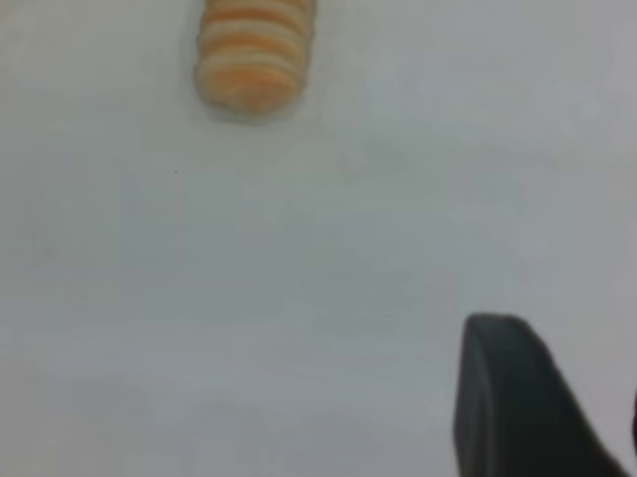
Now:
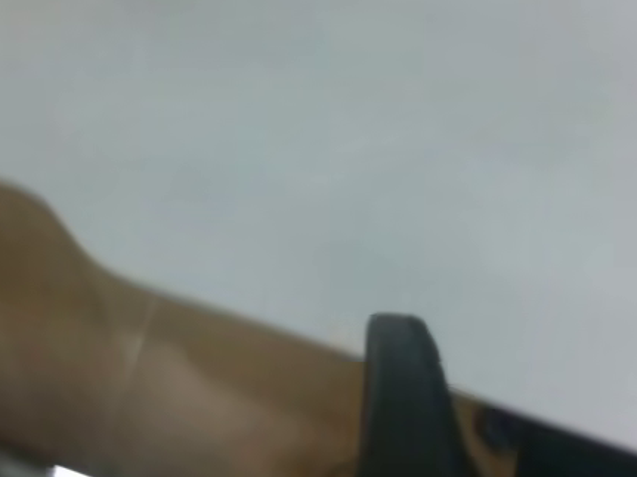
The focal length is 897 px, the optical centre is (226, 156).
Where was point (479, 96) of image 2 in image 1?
[352, 277]
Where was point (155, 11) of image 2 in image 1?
[50, 246]
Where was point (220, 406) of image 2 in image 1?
out of view
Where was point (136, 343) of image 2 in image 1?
out of view
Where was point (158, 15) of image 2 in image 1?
[53, 249]
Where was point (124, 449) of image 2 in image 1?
out of view
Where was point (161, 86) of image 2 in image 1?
[63, 313]
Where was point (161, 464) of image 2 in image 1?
out of view
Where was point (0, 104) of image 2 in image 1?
out of view
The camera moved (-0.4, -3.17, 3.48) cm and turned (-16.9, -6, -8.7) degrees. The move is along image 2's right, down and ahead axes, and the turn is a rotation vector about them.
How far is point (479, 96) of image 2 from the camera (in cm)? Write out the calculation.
Same point in image 1: (352, 277)
Lens distortion: small
With the camera's turn undone = (352, 277) rotated by (16.9, 6, 8.7) degrees = (450, 37)
Disparity in y = 37 - 96 = -59 px
Pixels from centre = 37 - 156 = -119 px
Depth = (focal length × move down - pixels from centre × move ahead) / disparity = (897 × (-3.17) - (-119) × 3.48) / (-59) = (-2843.49 - (-414.12)) / (-59) = -2429.37 / (-59) = 41.2 cm
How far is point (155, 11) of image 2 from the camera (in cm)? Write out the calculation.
Same point in image 1: (50, 246)
Lens distortion: small
With the camera's turn undone = (50, 246) rotated by (16.9, 6, 8.7) degrees = (153, -41)
Disparity in y = -41 - 11 = -52 px
Pixels from centre = -41 - 156 = -197 px
Depth = (focal length × move down - pixels from centre × move ahead) / disparity = (897 × (-3.17) - (-197) × 3.48) / (-52) = (-2843.49 - (-685.56)) / (-52) = -2157.93 / (-52) = 41.5 cm
